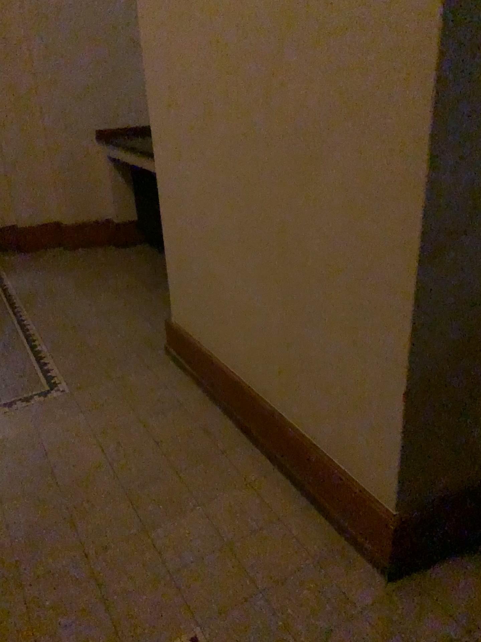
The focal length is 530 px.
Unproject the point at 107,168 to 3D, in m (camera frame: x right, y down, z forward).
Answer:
(-1.12, -1.24, 4.52)

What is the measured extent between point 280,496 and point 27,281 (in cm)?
294

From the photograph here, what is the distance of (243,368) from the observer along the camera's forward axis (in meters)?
2.17

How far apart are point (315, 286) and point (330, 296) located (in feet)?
0.23

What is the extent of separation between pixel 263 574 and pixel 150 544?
1.25 ft

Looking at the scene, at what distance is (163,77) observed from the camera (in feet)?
7.10

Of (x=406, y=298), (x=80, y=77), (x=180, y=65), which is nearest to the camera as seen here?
(x=406, y=298)

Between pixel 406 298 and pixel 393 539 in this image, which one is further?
pixel 393 539

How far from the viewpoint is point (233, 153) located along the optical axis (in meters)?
1.84

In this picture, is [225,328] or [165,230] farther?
[165,230]

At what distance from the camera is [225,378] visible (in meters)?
2.31

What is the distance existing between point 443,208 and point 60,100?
3.90 m

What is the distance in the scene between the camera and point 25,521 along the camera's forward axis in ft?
6.02

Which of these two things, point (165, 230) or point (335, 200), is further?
point (165, 230)

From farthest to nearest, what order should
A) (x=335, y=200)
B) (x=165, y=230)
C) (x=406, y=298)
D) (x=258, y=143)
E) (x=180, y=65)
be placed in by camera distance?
(x=165, y=230), (x=180, y=65), (x=258, y=143), (x=335, y=200), (x=406, y=298)

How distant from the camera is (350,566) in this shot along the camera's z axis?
1.62 meters

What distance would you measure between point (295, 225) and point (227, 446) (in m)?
1.00

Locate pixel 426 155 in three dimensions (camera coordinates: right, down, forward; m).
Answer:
(0.39, -0.33, 1.12)

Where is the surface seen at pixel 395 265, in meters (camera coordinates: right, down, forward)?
(0.37, -0.12, 1.28)

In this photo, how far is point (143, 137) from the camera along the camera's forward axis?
164 inches

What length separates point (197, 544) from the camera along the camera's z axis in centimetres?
172

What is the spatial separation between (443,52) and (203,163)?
1.15 meters

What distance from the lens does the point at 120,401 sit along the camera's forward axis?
8.16 feet
